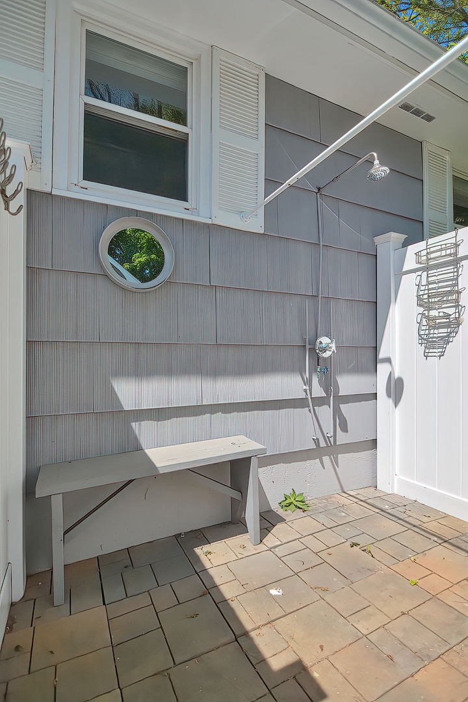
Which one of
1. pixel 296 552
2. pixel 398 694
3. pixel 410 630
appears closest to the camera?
pixel 398 694

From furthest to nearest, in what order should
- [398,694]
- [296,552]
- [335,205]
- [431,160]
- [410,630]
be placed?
[431,160] > [335,205] > [296,552] > [410,630] > [398,694]

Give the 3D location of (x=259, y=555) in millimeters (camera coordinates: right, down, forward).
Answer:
(154, 1225, 2180)

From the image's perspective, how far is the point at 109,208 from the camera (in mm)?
2213

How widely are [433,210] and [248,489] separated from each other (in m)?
3.28

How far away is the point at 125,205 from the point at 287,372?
63.9 inches

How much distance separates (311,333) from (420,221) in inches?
70.0

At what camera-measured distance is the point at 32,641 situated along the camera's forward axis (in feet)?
5.08

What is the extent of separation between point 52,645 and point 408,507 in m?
2.49

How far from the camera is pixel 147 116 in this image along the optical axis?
2.38m

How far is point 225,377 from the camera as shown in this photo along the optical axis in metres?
2.57

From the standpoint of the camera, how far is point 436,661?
144cm

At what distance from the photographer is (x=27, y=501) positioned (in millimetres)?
2014

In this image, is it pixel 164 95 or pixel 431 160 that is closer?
pixel 164 95

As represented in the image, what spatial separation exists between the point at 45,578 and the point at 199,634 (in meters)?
0.98

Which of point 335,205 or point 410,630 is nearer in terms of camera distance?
point 410,630

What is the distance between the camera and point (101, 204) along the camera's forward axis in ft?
7.18

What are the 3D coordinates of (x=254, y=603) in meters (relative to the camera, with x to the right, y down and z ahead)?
(0.10, 1.23, 1.77)

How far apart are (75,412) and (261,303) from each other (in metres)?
1.46

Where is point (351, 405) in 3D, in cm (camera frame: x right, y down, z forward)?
(102, 48, 315)

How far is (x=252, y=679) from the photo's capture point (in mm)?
1373

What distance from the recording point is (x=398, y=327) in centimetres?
313
